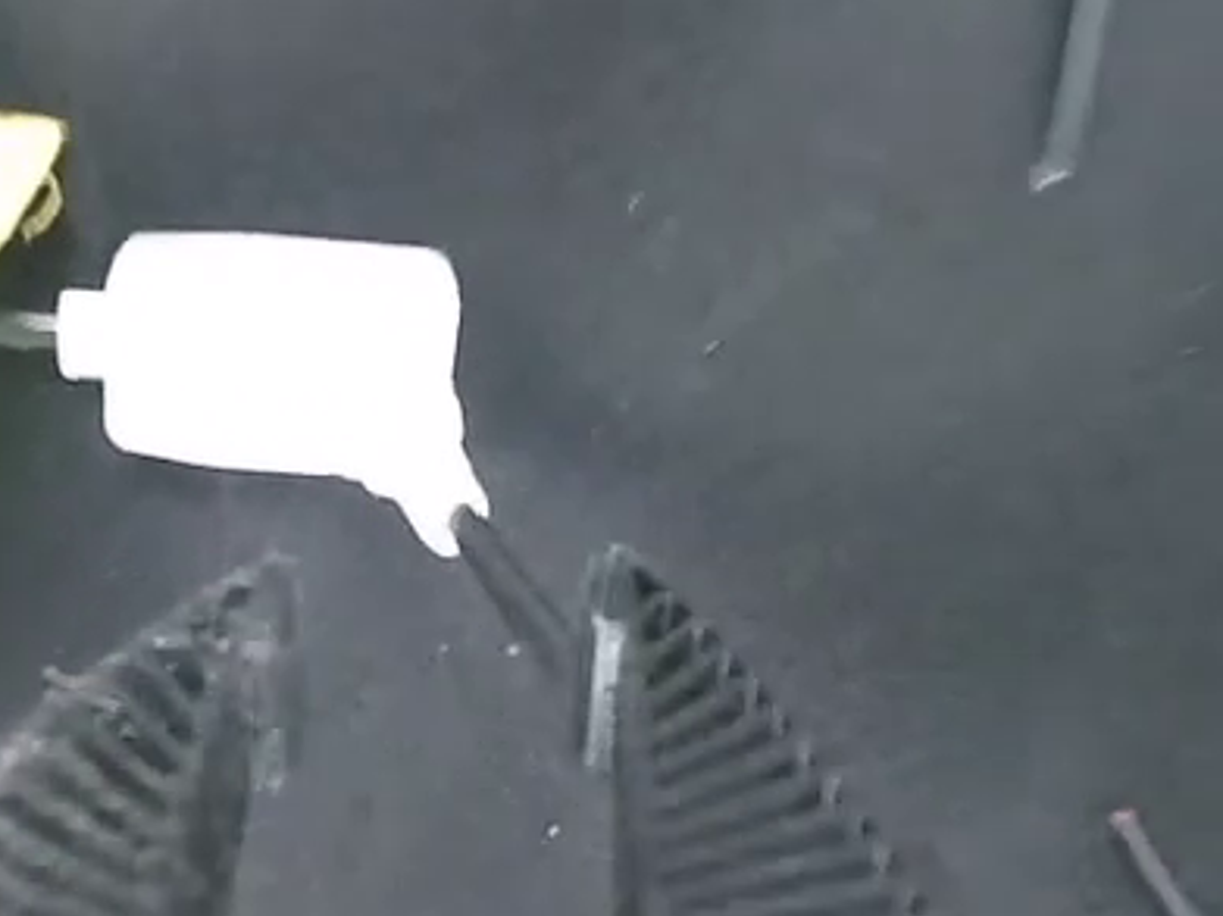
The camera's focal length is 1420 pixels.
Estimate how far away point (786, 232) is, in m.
0.217
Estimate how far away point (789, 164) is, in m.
0.214
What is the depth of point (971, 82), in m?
0.211
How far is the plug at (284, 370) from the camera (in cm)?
20.6
